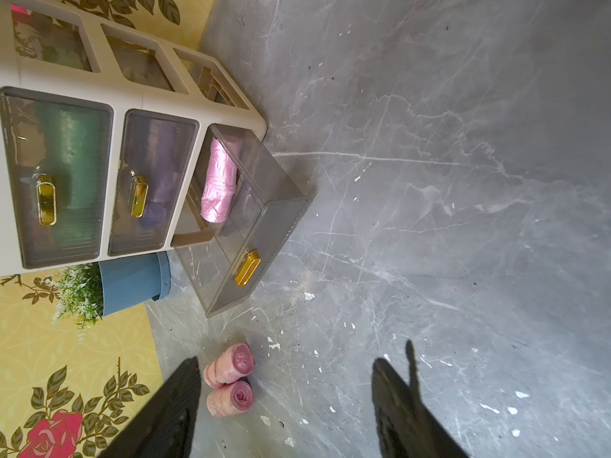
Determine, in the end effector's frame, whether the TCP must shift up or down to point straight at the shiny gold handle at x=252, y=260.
down
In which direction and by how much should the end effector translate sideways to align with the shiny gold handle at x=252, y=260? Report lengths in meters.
left by 0.027 m
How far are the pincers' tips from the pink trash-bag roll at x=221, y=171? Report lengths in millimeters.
272 mm
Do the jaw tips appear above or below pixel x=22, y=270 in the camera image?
below
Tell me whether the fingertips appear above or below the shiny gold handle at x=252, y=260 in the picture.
below
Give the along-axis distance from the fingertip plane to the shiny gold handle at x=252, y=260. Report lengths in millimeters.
170 mm
